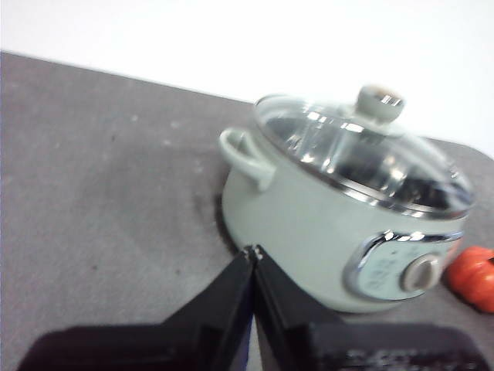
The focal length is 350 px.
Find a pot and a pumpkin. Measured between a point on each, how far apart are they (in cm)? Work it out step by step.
Pot: pixel (324, 233), depth: about 29.3 cm
Pumpkin: pixel (472, 276), depth: about 41.9 cm
Offset across the image: about 21.3 cm
Depth offset = 41.9 - 29.3 = 12.6 cm
Total distance = sqrt(offset across the image^2 + depth offset^2) = sqrt(21.3^2 + 12.6^2) = 24.7 cm
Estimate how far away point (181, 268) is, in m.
0.342
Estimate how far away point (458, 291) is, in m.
0.438
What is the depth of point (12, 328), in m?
0.249
